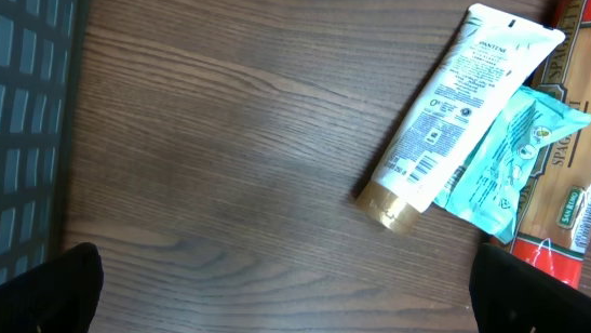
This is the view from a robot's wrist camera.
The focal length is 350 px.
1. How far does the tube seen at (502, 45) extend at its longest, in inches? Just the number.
8.2
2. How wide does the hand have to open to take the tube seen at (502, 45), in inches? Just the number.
2.3
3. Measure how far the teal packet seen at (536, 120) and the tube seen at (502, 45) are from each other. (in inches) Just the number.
2.6
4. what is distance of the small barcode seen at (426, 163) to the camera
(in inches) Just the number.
10.7
